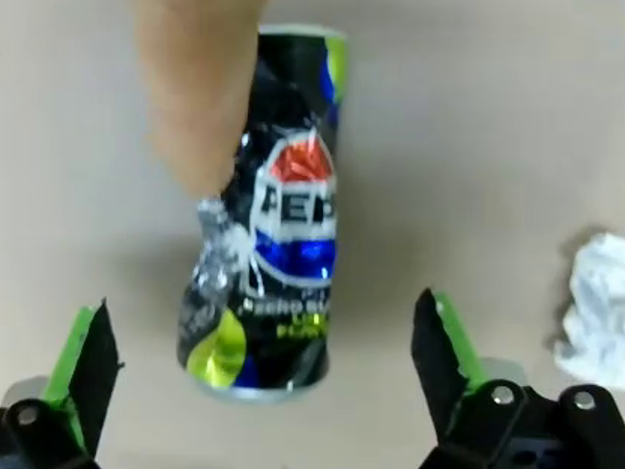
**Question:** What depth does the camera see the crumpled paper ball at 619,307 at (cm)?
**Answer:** 16.0 centimetres

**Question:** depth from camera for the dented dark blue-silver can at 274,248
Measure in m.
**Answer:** 0.153 metres

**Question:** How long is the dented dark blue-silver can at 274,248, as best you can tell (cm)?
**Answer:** 10.3 centimetres

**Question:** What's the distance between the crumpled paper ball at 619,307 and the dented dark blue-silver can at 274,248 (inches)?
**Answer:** 5.2 inches

